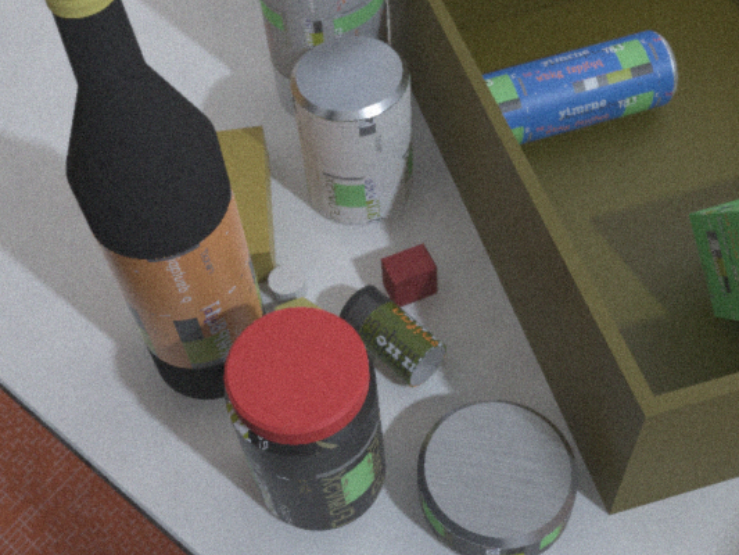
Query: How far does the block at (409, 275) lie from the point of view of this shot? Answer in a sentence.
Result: The camera sees the block at (409, 275) at a depth of 610 mm.
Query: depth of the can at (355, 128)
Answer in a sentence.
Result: The can at (355, 128) appears at a camera distance of 589 mm.
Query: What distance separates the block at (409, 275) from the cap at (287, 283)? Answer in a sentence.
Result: Between the block at (409, 275) and the cap at (287, 283), the distance is 81 mm.
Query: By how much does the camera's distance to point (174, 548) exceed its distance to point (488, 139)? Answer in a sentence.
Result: Measured from the camera, point (174, 548) sits behind point (488, 139) by 951 mm.
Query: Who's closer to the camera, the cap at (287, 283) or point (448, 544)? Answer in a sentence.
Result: Between the cap at (287, 283) and point (448, 544), the one closer to the camera is point (448, 544).
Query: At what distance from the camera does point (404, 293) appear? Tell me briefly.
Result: By my estimate, point (404, 293) is 621 mm from the camera.
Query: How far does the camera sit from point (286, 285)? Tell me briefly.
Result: The scene depth at point (286, 285) is 630 mm.
